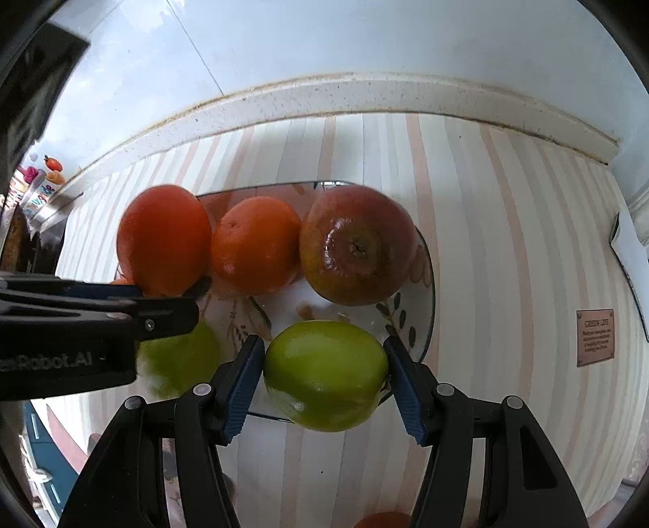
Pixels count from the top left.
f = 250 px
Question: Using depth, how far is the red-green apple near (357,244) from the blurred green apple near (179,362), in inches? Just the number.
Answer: 4.5

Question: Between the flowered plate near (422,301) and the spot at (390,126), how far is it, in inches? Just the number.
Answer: 7.1

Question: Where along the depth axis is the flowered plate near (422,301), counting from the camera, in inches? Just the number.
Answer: 5.4

